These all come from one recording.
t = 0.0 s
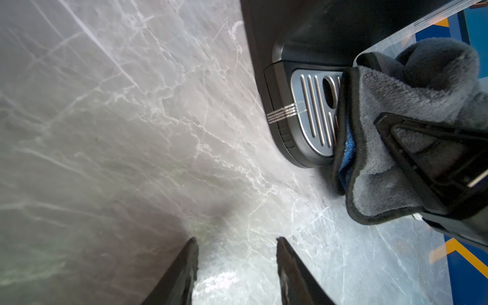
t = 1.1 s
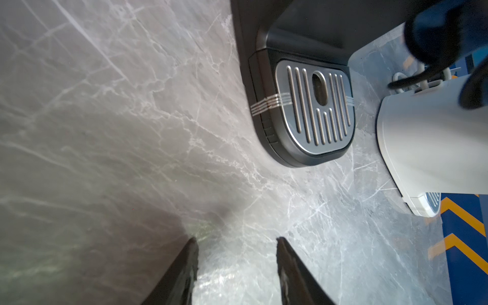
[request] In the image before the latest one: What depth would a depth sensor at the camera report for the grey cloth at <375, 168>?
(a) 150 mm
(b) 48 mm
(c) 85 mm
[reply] (a) 150 mm
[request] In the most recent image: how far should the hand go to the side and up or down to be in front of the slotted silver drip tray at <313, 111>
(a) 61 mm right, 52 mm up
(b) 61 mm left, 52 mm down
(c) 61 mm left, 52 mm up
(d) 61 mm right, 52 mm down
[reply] (a) 61 mm right, 52 mm up
